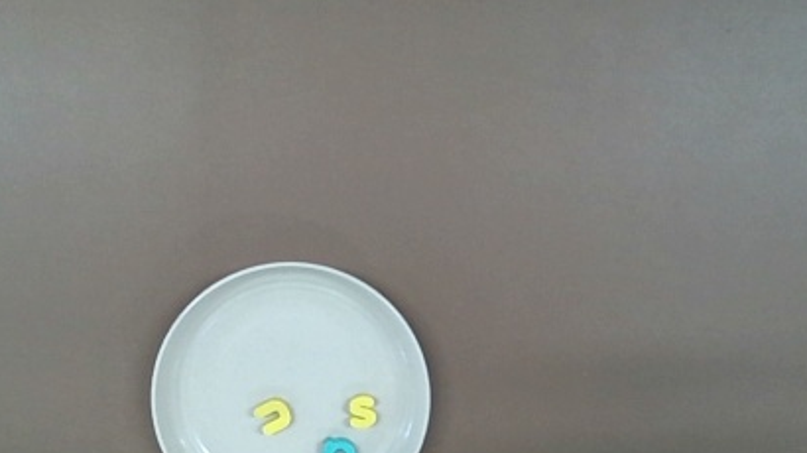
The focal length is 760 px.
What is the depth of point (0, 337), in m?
0.558
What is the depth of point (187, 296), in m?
0.555
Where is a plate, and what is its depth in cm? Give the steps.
Pixel: (292, 375)
Edge pixels: (152, 397), (430, 397)
Size in the image = 430 − 152 = 278 px
Actual size ≈ 19.8 cm
Depth = focal length × actual size / size in the image = 760 × 19.8 / 278 = 54.1 cm
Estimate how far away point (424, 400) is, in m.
0.540
